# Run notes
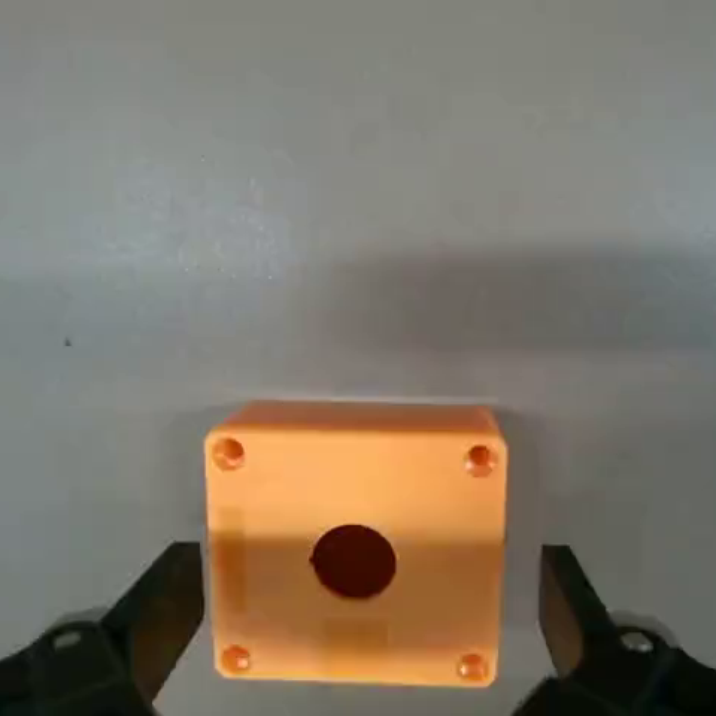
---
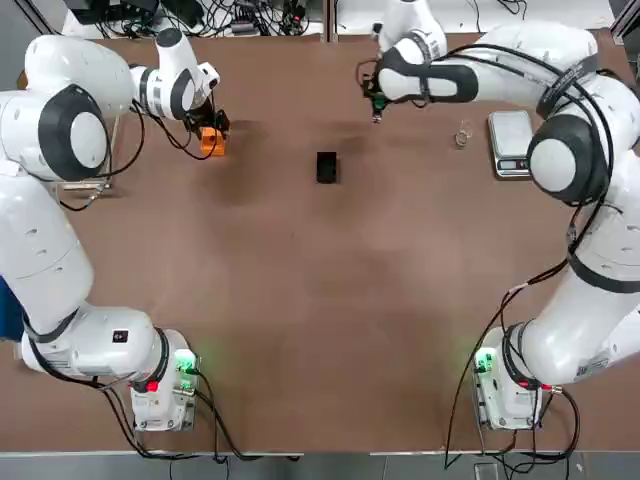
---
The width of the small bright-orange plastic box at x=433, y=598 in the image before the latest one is 3.0 in.
